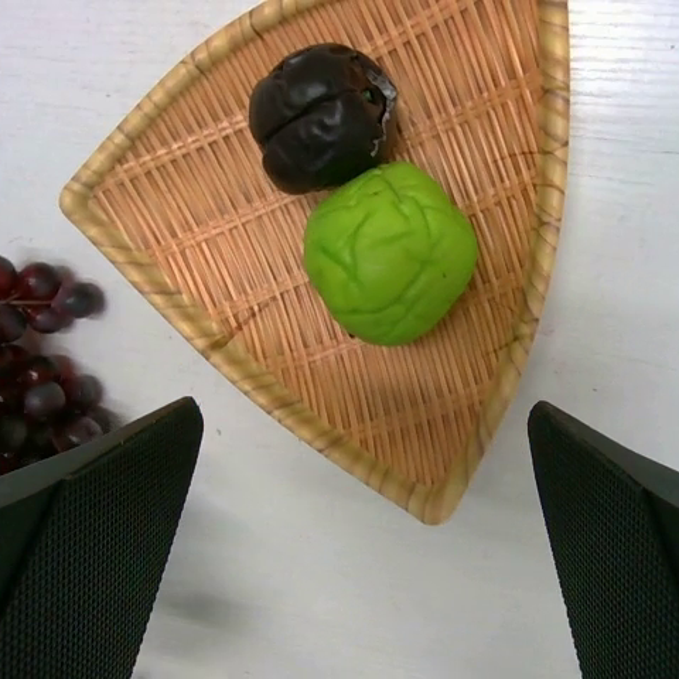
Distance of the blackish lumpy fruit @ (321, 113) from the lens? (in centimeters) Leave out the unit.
20.2
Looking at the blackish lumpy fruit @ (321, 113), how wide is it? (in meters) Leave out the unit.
0.059
